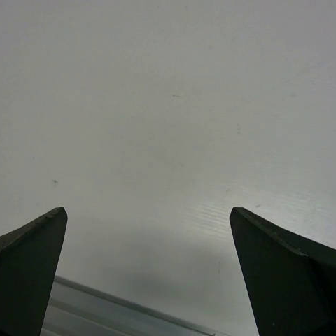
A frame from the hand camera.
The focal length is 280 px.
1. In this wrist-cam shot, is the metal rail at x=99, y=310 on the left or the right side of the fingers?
left
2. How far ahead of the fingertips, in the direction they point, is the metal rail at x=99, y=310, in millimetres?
12 mm
